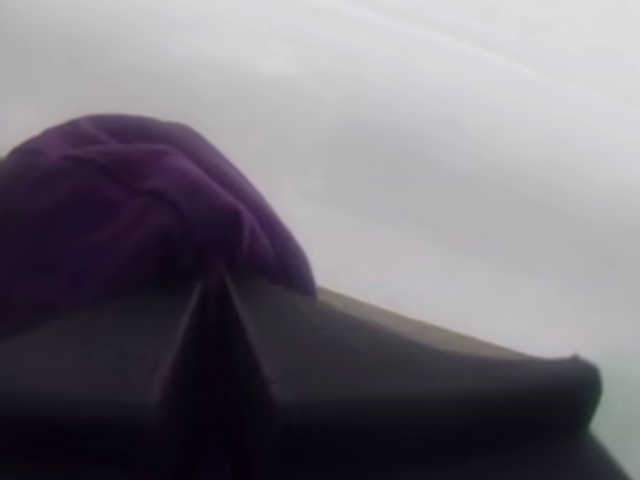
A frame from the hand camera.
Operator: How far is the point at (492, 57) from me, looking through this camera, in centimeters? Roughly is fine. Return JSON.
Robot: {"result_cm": 47}
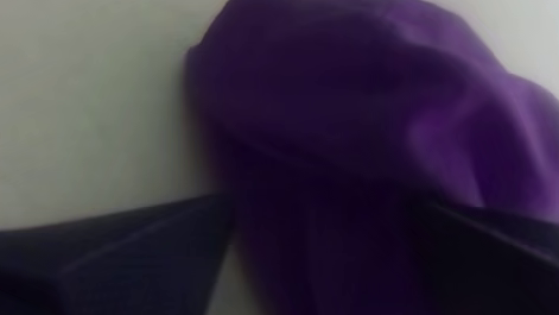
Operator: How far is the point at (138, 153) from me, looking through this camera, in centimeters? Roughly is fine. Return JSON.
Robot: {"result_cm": 17}
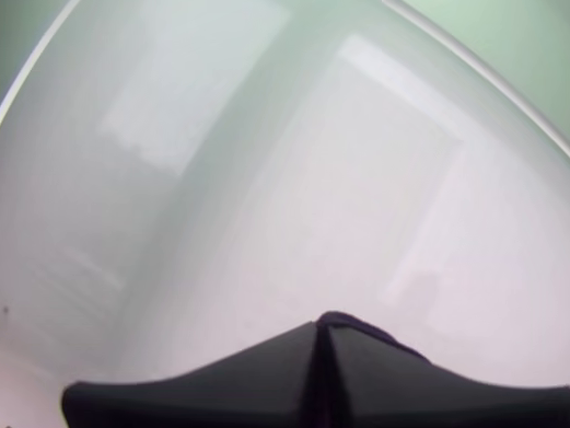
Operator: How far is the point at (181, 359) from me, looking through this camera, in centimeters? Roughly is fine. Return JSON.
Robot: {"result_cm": 70}
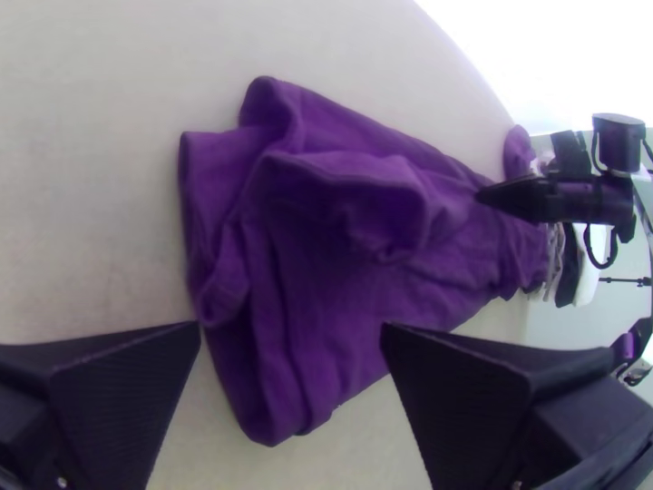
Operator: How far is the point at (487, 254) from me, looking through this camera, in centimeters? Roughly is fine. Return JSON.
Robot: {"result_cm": 34}
